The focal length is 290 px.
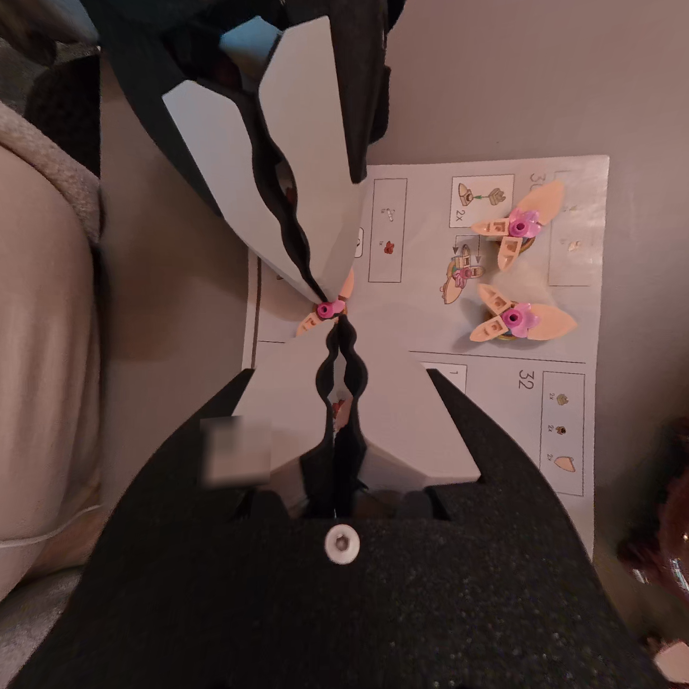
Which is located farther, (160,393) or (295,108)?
(160,393)

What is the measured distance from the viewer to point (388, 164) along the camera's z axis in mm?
155

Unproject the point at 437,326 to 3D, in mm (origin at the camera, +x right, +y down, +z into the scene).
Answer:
(47, -9, 147)

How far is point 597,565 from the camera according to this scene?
0.425 feet

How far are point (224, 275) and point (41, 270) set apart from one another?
0.259 feet

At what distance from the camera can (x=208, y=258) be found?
6.86 inches

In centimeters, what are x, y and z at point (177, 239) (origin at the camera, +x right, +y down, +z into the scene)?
(-10.3, -6.5, 17.9)

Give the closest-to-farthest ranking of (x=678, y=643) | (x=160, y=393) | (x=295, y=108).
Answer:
(x=295, y=108) → (x=678, y=643) → (x=160, y=393)

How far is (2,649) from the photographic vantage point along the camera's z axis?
0.15 meters

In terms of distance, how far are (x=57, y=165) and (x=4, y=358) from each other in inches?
4.19

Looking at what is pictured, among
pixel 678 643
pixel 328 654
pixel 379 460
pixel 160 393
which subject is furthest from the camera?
pixel 160 393

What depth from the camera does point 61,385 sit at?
0.14 meters

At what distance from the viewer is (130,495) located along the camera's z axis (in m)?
0.06

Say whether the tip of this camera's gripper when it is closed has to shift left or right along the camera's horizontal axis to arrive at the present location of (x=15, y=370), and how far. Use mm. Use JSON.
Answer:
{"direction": "left", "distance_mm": 137}

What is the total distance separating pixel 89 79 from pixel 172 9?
20.2cm

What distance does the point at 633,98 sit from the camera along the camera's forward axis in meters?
0.13

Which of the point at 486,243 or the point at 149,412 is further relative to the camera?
the point at 149,412

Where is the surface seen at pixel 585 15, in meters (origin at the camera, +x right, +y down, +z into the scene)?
(0.116, -0.158, 0.139)

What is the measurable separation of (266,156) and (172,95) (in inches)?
1.31

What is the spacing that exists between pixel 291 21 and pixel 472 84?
0.12m

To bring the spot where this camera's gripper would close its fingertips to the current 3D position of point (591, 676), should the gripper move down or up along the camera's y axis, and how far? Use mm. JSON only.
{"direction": "down", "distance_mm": 53}

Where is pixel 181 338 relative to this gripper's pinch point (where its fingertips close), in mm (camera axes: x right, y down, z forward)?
(-98, 7, 33)

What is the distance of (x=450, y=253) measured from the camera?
0.15 metres

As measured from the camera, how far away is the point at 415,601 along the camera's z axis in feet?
0.14

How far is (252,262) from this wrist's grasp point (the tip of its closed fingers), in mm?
68

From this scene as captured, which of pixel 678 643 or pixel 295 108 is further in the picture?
pixel 678 643
